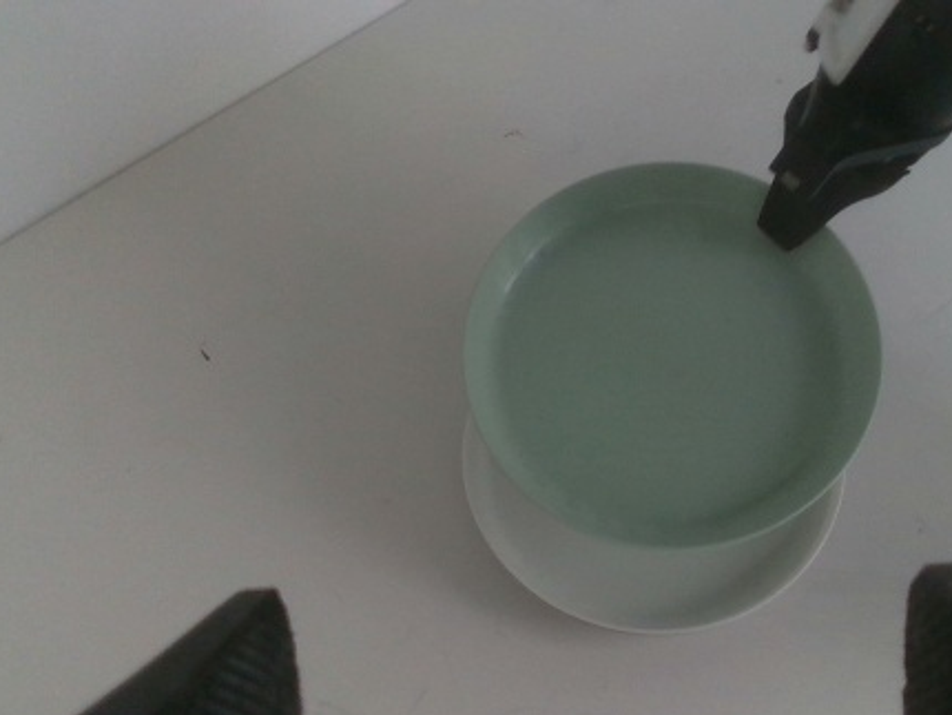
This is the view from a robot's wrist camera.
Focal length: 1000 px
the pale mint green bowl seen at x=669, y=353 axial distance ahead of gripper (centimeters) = 33.4
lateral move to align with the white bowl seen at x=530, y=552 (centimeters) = left by 2.5
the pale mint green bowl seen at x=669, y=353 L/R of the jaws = right
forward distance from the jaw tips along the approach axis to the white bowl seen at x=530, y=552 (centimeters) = 32.7
